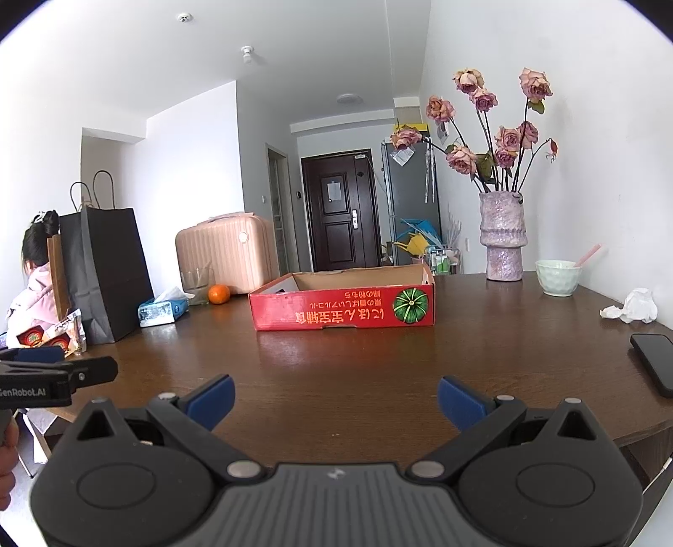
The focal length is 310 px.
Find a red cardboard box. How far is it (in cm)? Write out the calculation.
Location: (391, 295)
Opposite edges: (250, 301), (434, 294)
Size in pixels = sqrt((434 - 250)**2 + (301 - 294)**2) = 184 px
True size ~ 31.7 cm
Distance = focal length * true size / size in pixels = 310 * 31.7 / 184 = 53.4 cm
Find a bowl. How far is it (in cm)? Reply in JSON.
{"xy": [557, 276], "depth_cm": 54.7}
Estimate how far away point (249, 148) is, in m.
3.12
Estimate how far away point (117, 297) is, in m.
0.62
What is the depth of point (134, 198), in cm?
316.9
